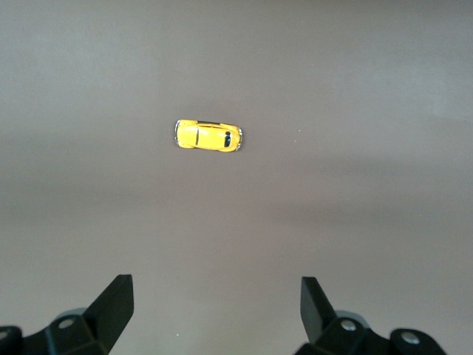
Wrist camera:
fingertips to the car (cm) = 32.3
